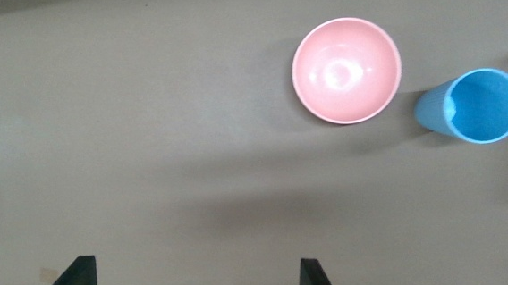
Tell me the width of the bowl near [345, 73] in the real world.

About 13.6 centimetres.

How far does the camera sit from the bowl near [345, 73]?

About 48.2 centimetres.

